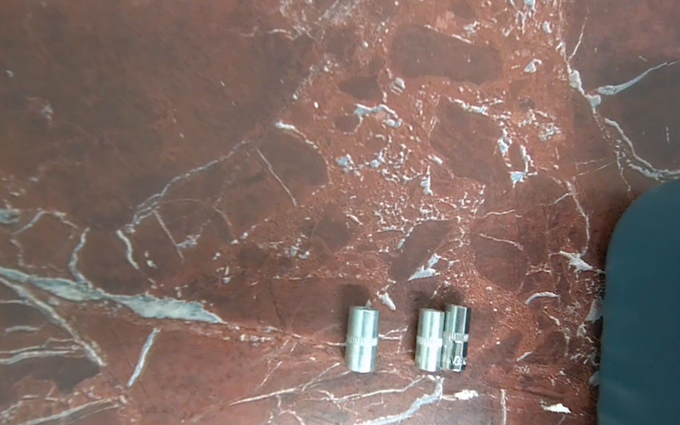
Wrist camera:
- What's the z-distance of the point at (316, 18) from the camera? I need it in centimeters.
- 17.6 cm.
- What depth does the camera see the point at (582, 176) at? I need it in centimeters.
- 19.1 cm.
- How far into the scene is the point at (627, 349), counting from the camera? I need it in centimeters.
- 16.2 cm.
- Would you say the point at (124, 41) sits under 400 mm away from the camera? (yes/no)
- Yes.
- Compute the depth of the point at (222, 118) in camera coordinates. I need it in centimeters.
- 16.6 cm.
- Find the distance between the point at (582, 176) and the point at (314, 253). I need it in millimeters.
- 135 mm.
